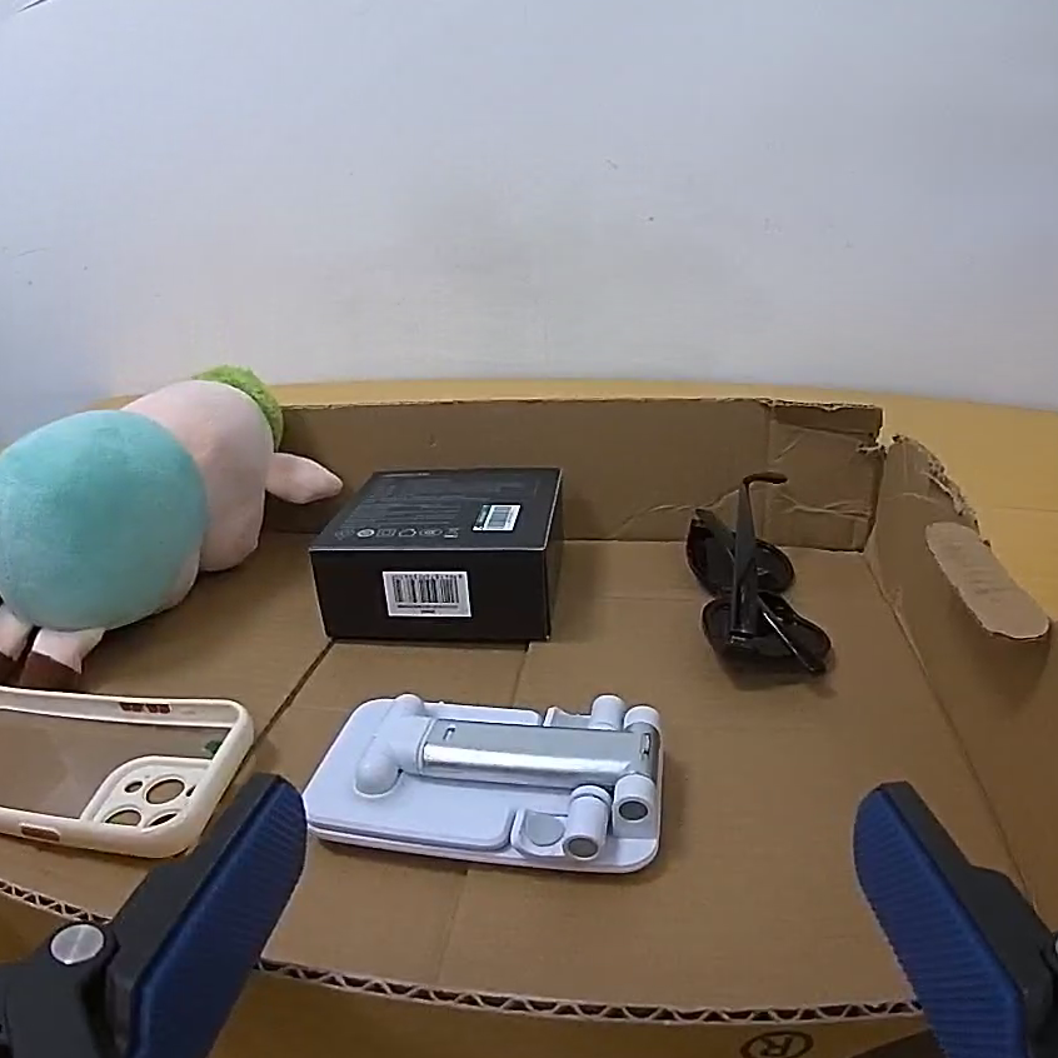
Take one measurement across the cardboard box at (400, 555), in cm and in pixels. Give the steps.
Physical span: about 10.5 cm
Endpoints: (310, 555), (560, 555)
Apparent span = 560 - 310 = 250 px
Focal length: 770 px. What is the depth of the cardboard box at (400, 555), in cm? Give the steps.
Depth = focal length * physical span / apparent span = 770 * 10.5 / 250 = 32.3 cm
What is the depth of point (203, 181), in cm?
81.9
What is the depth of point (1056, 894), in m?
0.173
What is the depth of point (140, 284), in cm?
87.9
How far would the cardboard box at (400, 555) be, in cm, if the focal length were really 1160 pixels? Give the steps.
Depth = focal length * physical span / apparent span = 1160 * 10.5 / 250 = 48.7 cm
